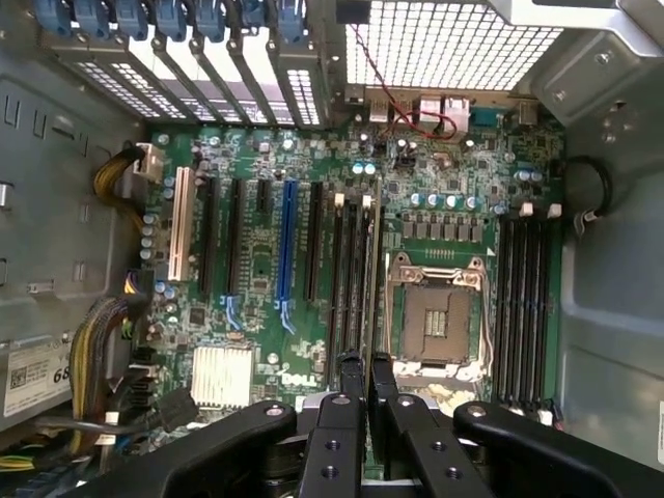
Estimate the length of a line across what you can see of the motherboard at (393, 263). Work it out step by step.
Real span ≈ 30.8 cm
Endpoints: (154, 274), (558, 257)
Apparent span = √((558 − 154)² + (274 − 257)²) = 404 px
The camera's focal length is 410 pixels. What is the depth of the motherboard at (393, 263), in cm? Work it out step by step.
Distance from the camera = focal length × real span ÷ apparent span = 410 × 30.8 ÷ 404 = 31.3 cm
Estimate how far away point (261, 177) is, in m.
0.32
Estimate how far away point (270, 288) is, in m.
0.32
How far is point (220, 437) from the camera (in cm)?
8.9
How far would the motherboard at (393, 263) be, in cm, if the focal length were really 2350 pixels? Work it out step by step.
Distance from the camera = focal length × real span ÷ apparent span = 2350 × 30.8 ÷ 404 = 179.2 cm
